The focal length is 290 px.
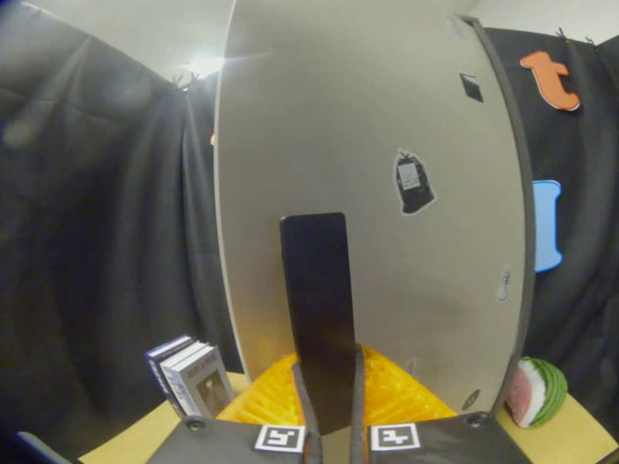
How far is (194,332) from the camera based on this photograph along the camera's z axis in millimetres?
914

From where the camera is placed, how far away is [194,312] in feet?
3.07

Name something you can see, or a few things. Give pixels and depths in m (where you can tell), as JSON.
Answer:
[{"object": "watermelon slice", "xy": [537, 392], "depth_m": 0.360}, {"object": "tabletop", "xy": [562, 445]}, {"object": "shoe cabinet door", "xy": [369, 170]}]

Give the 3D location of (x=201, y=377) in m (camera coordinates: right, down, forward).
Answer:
(-0.256, 0.376, 0.543)

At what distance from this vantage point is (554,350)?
1.957ft

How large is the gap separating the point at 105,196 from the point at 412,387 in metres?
0.86

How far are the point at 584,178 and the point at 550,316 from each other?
0.49 meters

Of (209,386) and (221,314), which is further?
(221,314)

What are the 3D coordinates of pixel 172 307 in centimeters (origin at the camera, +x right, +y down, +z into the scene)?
(-46.4, 28.6, 85.7)

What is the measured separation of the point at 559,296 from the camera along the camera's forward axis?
22.91 inches

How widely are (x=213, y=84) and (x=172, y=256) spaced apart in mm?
784

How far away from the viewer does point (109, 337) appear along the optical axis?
59.1cm

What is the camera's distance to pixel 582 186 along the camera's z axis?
51.0 cm

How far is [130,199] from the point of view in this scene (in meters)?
0.76

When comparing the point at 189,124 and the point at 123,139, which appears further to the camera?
the point at 189,124

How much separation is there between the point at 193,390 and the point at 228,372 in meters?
0.35

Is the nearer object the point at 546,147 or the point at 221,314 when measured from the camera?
the point at 546,147

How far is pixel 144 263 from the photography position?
0.79 metres
